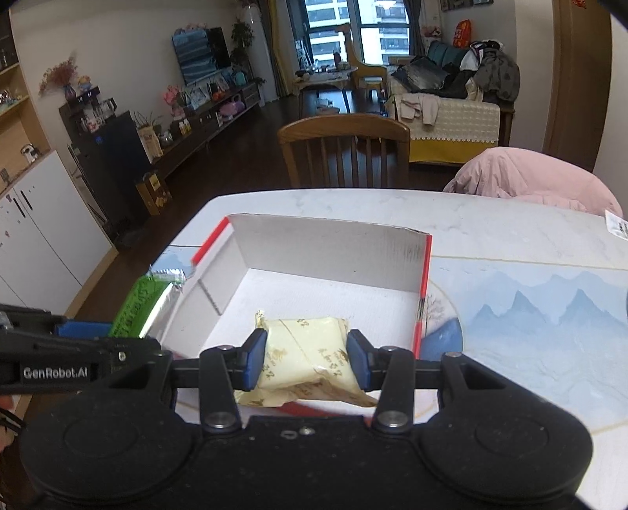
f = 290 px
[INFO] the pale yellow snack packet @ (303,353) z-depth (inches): 5.2
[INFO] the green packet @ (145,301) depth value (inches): 7.6
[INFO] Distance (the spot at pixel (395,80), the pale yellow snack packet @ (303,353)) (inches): 105.7
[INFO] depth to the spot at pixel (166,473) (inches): 1.5
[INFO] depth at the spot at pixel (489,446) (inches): 1.6
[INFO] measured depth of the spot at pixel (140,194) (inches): 82.3
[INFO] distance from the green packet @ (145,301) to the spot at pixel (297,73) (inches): 151.5
